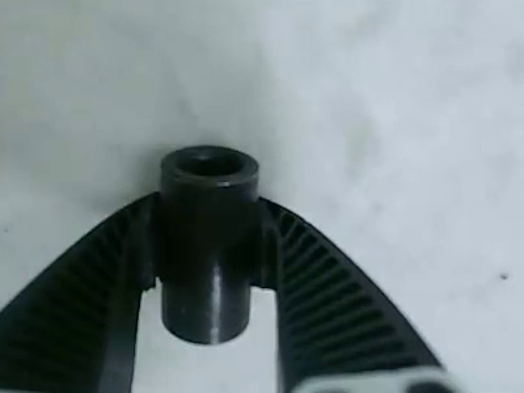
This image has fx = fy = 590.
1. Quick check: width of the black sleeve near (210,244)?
I'd estimate 2.3cm.
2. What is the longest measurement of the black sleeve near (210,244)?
Best guess, 4.2cm.
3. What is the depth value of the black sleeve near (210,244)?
11.8cm from the camera.
